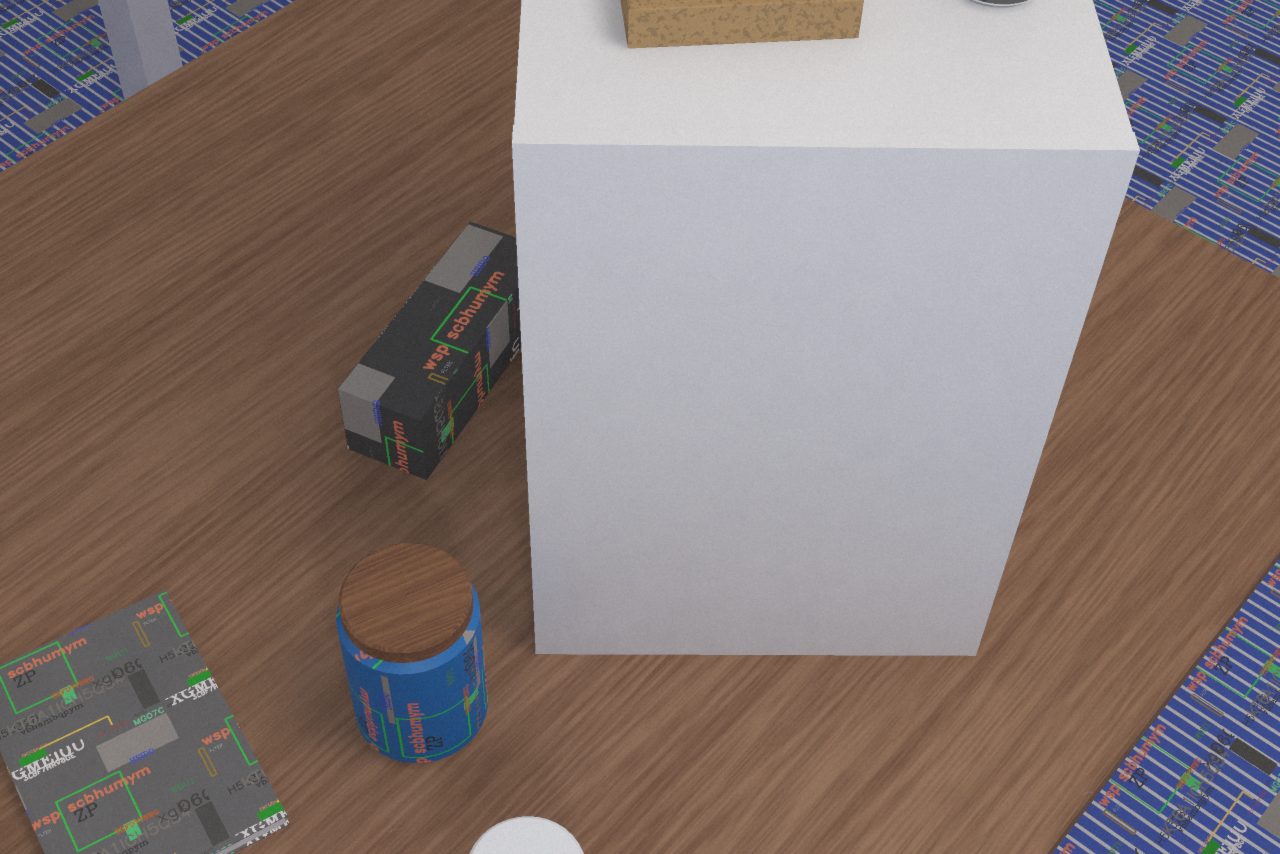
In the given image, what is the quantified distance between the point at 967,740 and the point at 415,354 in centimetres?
47.9

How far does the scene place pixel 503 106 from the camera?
1531 mm

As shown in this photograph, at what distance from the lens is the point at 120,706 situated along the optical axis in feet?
3.633

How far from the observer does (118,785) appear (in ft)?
3.512

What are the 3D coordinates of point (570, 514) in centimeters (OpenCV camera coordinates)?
(-4.3, 5.4, 103.4)

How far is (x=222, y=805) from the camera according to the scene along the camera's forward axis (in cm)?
106.3

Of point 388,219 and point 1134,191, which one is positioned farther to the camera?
point 1134,191

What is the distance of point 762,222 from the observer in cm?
84.9

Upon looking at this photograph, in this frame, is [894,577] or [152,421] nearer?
[894,577]

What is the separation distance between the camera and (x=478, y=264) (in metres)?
1.299

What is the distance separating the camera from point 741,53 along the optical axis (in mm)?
858

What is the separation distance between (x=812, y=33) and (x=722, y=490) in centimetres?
28.9

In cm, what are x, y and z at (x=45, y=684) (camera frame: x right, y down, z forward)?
(-39.5, 17.1, 111.7)

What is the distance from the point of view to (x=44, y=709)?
3.624 ft

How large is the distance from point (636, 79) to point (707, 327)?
0.142 metres

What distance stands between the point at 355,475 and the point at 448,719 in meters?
0.257

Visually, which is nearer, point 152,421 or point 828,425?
point 828,425

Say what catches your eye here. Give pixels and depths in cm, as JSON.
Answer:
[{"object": "box", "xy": [437, 356], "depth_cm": 123.6}]
